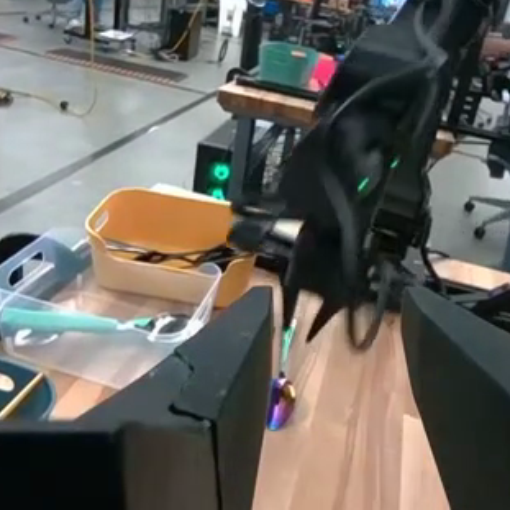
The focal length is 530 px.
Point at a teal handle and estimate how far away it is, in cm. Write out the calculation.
Pixel: (53, 322)
Edge pixels: (2, 317), (121, 328)
Size in pixels = sqrt((121 - 2)^2 + (328 - 317)^2) = 120 px
Physical size: about 11.0 cm
Depth = focal length * physical size / size in pixels = 530 * 11.0 / 120 = 48.6 cm
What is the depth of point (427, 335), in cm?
9.0
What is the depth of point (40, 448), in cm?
3.5
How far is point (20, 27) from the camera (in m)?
5.748
